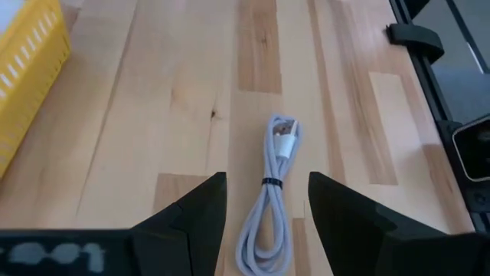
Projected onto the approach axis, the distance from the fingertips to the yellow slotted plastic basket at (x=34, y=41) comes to 61 mm.
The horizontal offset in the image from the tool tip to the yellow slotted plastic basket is 137 mm left.
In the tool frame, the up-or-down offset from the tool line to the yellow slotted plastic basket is 61 mm up.
